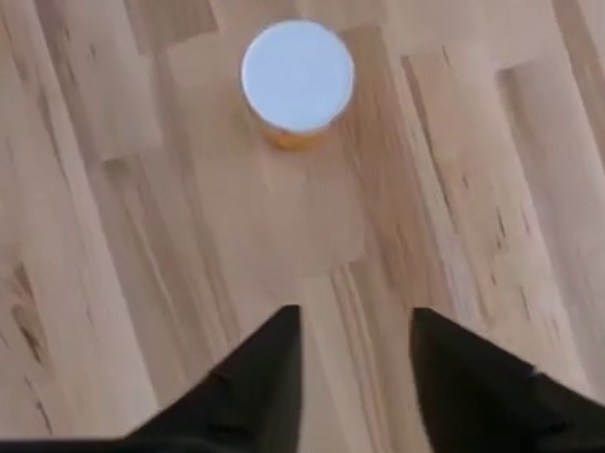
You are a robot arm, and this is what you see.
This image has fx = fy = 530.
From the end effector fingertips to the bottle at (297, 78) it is 13.2 centimetres.
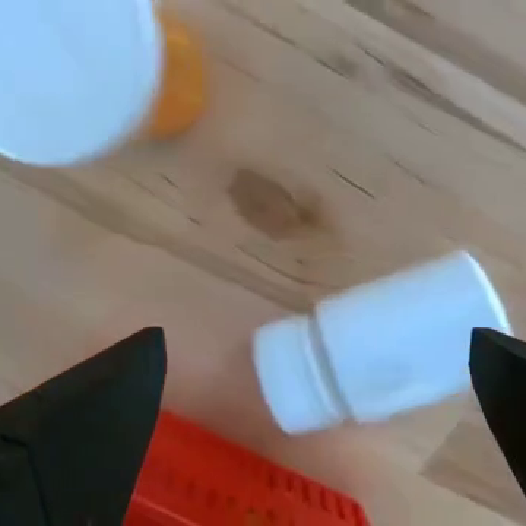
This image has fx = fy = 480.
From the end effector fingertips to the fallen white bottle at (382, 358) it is 3.1 centimetres.
